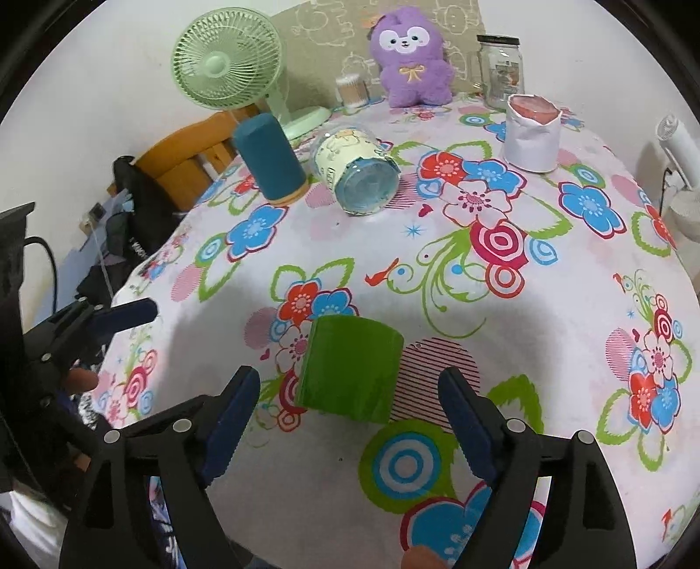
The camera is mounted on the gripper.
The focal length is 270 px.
What's the camera-distance offset of the floral tablecloth at (438,280) beyond the green cup at (350,368)? Reply in plain English. I'd say 6.4 cm.
Depth of the white paper cup at (532,134) from the viewer? Reply in plain English. Roughly 17.5 cm from the viewpoint.
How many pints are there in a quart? Two pints.
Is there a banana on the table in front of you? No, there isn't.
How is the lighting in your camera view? The scene is fairly evenly lit, with some soft shadows on the table.
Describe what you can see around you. I see a table covered with a colorful floral cloth, with a green cup-like object lying between my gripper's jaws. Farther back are a pale green fan, a purple plush toy, a glass jar with a dark lid and a few containers. A wooden chair with a dark bag is off to the left.
What's the spatial distance between the spot at (120,339) and the teal cup at (271,160)? Reply in plain English. It comes to 32.1 cm.
